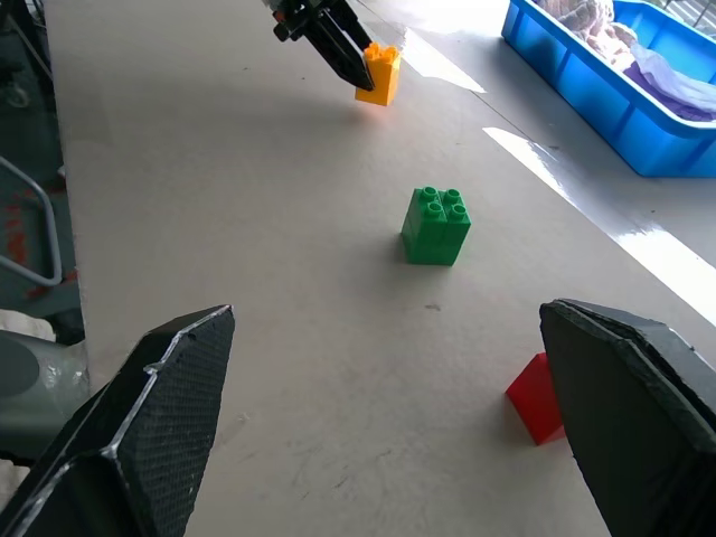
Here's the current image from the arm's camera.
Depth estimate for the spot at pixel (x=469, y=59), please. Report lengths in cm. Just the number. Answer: 54.8
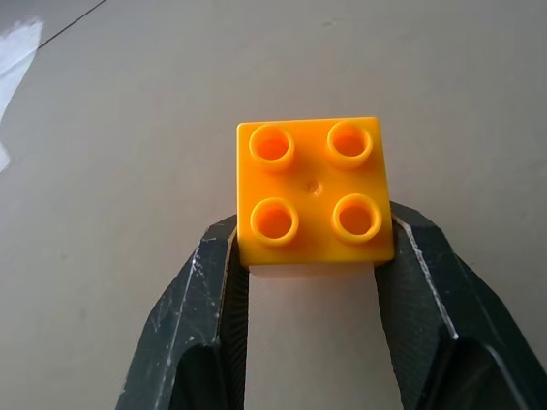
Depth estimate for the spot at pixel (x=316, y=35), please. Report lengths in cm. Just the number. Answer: 16.9
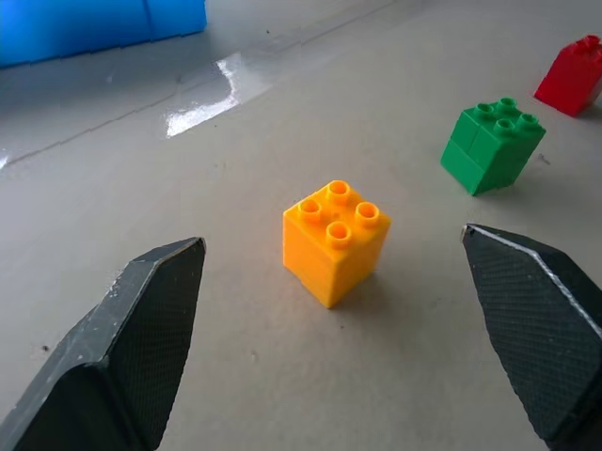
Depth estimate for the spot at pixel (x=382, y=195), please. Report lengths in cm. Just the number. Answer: 20.4
